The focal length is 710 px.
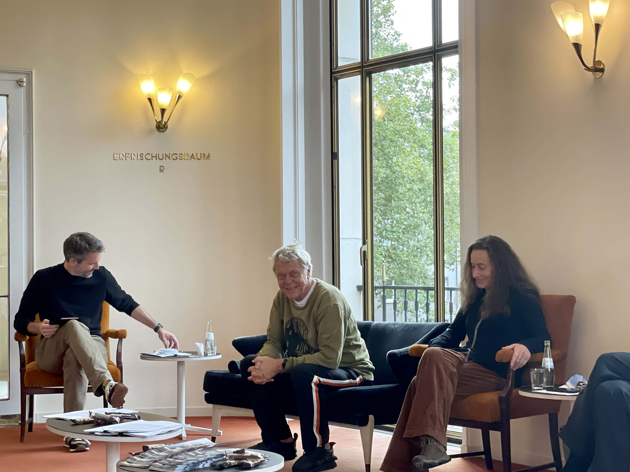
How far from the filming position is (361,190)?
17.6 ft

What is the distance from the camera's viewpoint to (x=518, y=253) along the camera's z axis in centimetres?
405

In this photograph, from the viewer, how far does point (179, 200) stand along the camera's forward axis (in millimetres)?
5560

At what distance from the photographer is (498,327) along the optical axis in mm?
3614

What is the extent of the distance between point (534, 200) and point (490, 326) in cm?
81

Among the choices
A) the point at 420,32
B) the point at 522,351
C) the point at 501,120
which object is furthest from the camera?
the point at 420,32

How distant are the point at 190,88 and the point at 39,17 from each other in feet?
4.06

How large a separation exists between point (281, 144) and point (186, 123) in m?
0.78

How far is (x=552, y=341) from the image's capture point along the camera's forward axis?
11.8ft

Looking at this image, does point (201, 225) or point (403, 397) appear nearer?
point (403, 397)

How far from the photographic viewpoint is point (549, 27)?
12.9 feet

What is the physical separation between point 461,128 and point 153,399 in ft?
10.0

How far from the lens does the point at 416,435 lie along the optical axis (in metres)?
3.27

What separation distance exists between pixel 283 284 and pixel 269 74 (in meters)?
2.26

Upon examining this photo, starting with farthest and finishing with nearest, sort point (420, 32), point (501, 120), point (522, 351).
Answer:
point (420, 32)
point (501, 120)
point (522, 351)

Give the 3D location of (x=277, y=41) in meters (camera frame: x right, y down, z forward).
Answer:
(-0.29, -1.52, 5.60)

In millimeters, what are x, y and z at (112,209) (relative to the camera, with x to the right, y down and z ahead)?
(-1554, -200, 5458)

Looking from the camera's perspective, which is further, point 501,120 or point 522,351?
point 501,120

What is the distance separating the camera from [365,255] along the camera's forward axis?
209 inches

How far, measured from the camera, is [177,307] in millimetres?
5506

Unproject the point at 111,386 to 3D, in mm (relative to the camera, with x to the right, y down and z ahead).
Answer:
(-1012, 748, 3547)

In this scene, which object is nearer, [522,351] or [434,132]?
[522,351]

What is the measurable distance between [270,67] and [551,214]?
2681 millimetres
